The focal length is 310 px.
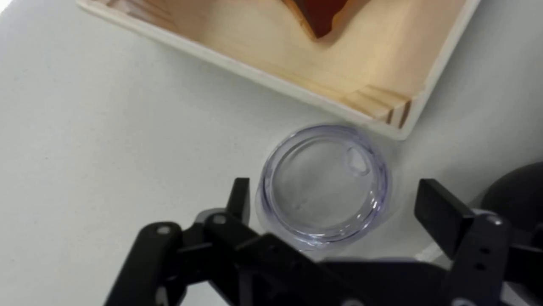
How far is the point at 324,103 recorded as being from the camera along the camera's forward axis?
0.400ft

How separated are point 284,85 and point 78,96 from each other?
129mm

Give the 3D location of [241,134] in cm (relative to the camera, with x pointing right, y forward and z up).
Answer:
(-1.9, 18.6, 1.2)

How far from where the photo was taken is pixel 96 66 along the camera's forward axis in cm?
17.2

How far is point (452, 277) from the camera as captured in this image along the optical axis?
0.078m

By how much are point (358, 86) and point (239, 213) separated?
103 millimetres

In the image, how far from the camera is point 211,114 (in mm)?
182

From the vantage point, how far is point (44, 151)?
18.5 cm

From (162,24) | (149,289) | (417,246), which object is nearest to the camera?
(149,289)

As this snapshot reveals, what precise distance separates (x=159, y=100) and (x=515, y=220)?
0.668ft

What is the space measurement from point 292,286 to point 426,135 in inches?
5.92

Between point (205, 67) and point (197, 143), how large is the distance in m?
0.044

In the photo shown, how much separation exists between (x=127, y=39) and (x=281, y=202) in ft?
0.423

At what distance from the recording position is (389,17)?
16.8 centimetres

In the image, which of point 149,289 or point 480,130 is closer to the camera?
point 149,289

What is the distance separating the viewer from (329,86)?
17.7 cm

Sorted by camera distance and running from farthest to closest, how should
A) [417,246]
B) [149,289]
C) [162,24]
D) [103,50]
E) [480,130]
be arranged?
[417,246] → [480,130] → [103,50] → [162,24] → [149,289]

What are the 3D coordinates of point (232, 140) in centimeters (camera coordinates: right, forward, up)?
(-2.5, 18.7, 0.8)

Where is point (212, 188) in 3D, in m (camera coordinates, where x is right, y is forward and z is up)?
(-0.038, 0.195, -0.021)

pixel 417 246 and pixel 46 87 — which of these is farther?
pixel 417 246

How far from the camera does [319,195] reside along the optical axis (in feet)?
0.652

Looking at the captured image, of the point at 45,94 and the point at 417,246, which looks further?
the point at 417,246

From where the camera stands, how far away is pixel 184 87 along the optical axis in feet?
0.581
